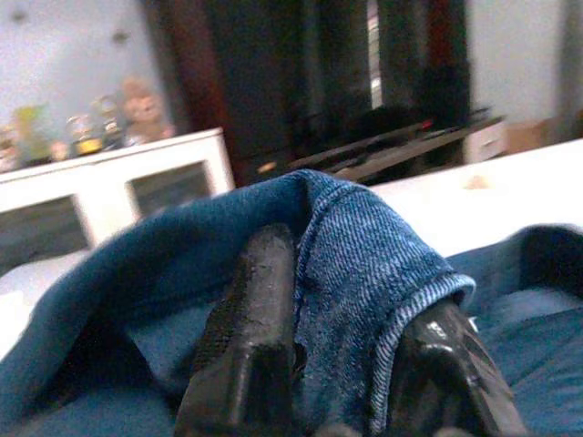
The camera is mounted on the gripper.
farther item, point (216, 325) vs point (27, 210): Point (27, 210).
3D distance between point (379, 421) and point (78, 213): 42.1 inches.
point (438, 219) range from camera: 19.4 inches.
